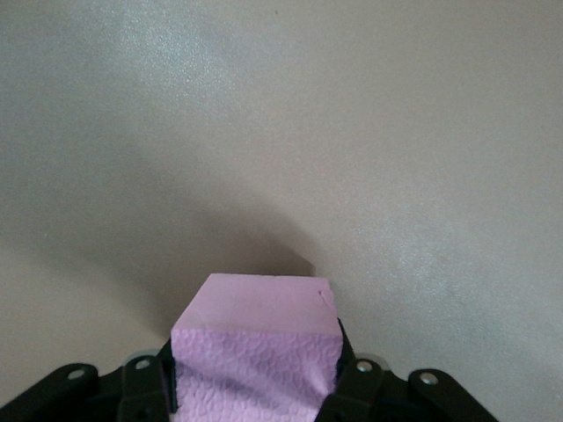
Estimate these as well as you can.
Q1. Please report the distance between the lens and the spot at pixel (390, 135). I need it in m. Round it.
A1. 0.18 metres.

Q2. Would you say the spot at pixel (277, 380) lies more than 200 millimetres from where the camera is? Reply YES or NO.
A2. NO.

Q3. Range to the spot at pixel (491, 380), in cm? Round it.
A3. 20 centimetres.

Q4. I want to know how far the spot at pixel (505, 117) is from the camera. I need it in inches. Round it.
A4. 7 inches.

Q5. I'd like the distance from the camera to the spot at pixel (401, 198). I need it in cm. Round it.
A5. 18 centimetres.

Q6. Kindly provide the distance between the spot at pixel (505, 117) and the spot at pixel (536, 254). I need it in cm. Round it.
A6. 8 centimetres.

